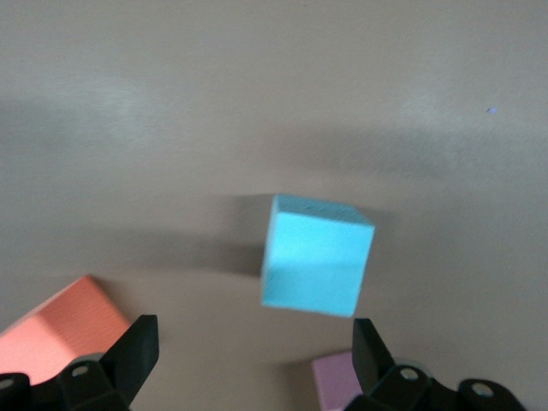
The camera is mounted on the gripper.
pointing at the blue block seen at [318, 240]: required horizontal and vertical move
Report lengths in inches.
Right 1.4 inches; up 1.6 inches.

From the fingertips, how would one move along the gripper's axes to arrive at the purple block seen at [337, 385], in inches?
Right 2.2 inches; down 3.2 inches; forward 3.2 inches.

Figure out whether the pink block seen at [79, 323] lies left or right of the hand.
Left.

How far should the end effector advance along its axis to be level with the pink block seen at [79, 323], in inches?
2.4 inches.

how much further forward from the fingertips to the blue block seen at [318, 240]
Report lengths in inches.
1.4 inches.

